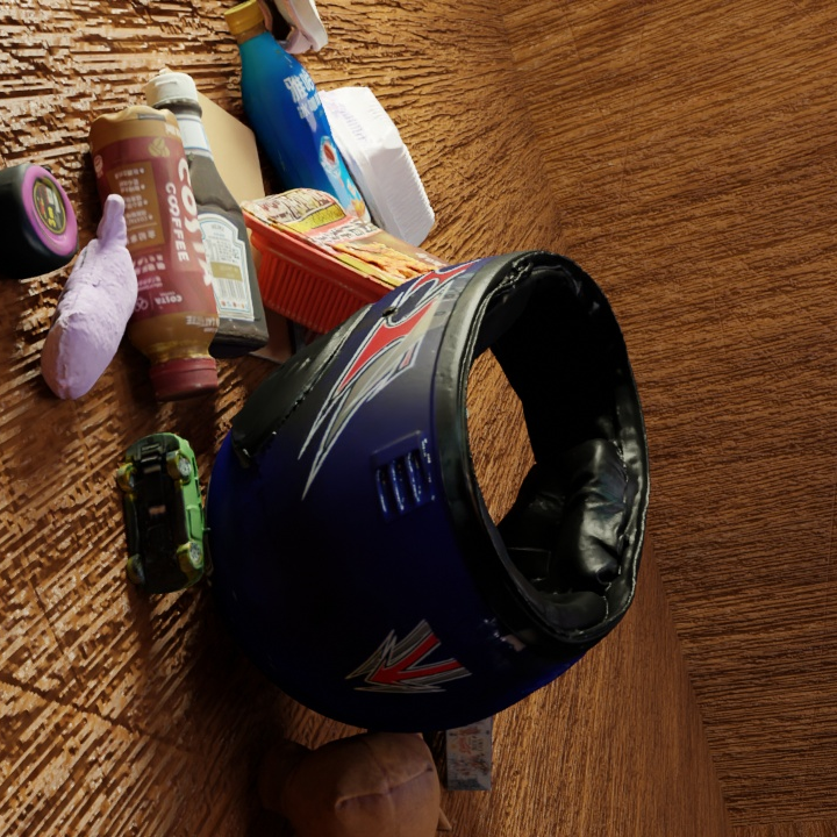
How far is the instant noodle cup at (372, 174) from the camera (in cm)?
104.4
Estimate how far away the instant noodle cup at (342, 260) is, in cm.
84.2
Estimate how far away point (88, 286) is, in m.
0.558
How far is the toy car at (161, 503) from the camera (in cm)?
60.8
